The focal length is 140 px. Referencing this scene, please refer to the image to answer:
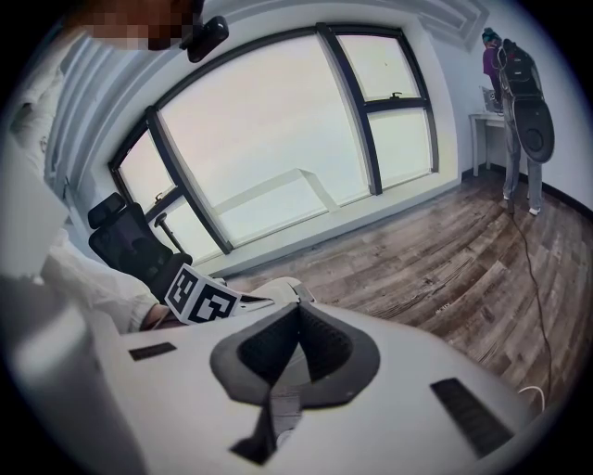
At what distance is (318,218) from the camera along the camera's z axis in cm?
131.6

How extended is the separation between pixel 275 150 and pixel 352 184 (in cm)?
78.7

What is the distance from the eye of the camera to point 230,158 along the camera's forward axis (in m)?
1.076

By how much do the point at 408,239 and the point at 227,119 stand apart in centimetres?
167.0

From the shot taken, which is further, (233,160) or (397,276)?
(233,160)

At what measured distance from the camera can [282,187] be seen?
1251 millimetres

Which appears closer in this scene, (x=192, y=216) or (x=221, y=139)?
(x=221, y=139)

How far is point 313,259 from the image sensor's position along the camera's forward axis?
996 millimetres

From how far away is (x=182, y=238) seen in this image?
4.509 feet

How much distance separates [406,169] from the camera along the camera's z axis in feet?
4.005

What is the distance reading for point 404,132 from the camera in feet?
3.364

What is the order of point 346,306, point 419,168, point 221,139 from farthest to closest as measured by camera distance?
point 419,168
point 221,139
point 346,306

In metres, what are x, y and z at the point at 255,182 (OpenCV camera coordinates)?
(-0.388, -0.459, 1.204)

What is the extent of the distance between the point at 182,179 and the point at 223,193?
42.3 cm

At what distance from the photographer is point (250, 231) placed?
4.705ft

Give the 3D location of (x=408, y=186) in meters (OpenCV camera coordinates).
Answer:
(1.119, -0.464, 1.163)

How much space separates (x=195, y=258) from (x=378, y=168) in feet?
7.500

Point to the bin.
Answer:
[279, 288]
